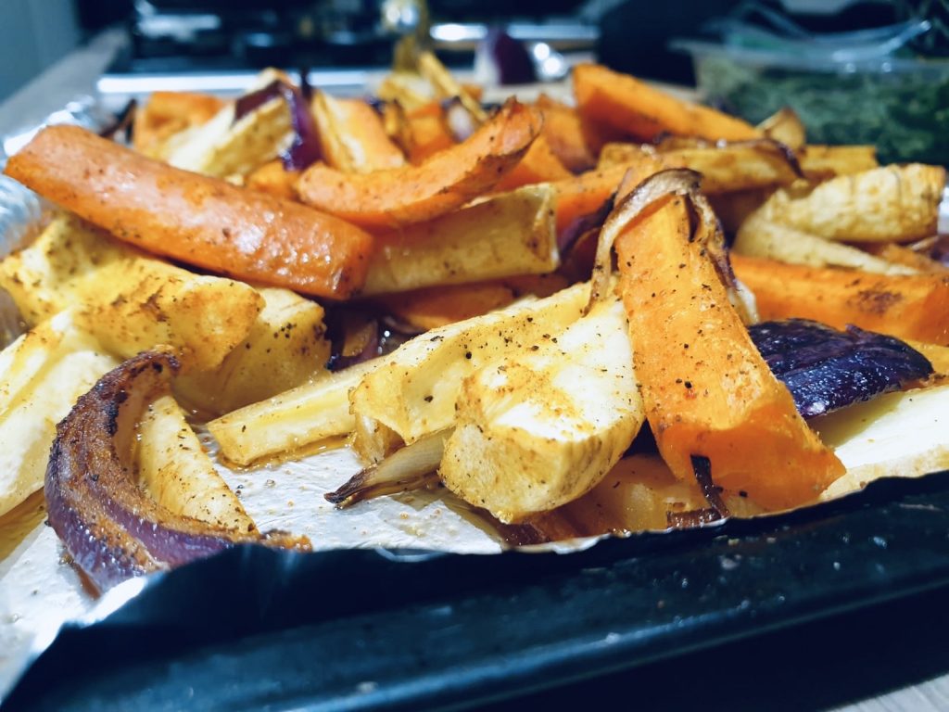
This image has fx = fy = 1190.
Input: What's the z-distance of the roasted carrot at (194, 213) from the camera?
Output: about 11.6 in
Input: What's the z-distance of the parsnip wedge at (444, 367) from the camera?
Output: about 9.8 in
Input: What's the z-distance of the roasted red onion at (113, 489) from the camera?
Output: about 8.9 in
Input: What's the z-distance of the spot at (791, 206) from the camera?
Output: about 13.5 in
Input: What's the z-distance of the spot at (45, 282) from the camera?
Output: about 11.6 in
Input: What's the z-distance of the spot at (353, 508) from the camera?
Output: about 10.1 in
